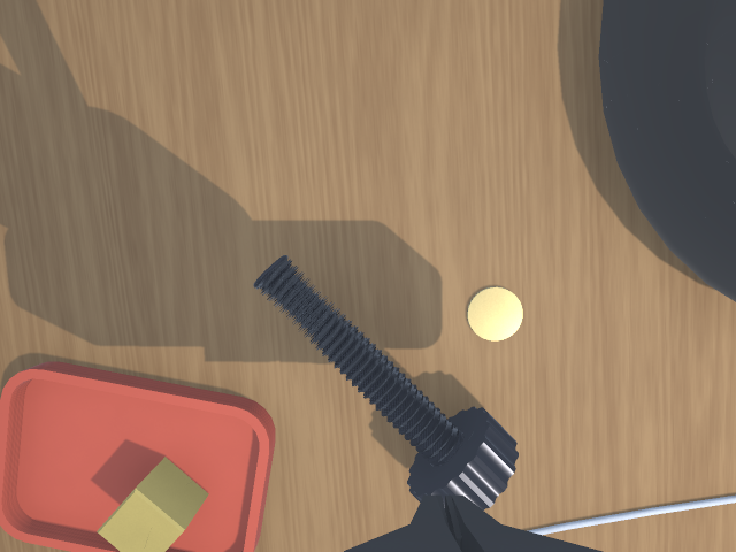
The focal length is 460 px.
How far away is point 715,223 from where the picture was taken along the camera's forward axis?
0.191 meters

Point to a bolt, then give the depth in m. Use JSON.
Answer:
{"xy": [449, 450], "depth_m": 0.189}

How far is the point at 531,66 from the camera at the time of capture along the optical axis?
0.201 m

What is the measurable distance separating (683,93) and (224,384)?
9.61 inches

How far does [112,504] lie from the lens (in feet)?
0.762

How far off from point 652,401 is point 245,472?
20.0cm

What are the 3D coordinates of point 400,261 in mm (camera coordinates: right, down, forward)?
(15, -7, 214)

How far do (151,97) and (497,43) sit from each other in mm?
159

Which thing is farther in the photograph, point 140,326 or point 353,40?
point 140,326

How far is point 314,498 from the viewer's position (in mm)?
230

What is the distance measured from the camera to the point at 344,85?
0.674 ft

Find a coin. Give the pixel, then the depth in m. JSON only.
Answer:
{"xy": [495, 313], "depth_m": 0.212}

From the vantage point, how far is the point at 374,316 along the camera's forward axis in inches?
8.55

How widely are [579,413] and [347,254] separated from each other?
0.440 ft

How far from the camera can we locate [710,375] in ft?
0.698

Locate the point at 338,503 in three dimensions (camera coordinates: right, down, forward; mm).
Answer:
(-15, 115, 229)

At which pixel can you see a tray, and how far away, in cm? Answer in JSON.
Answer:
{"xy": [114, 443], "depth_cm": 22.8}

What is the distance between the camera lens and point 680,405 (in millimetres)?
215

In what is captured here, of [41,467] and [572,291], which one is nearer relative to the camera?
[572,291]

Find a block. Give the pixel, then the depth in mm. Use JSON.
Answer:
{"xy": [154, 511], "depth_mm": 200}

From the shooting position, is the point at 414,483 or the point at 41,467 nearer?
the point at 414,483
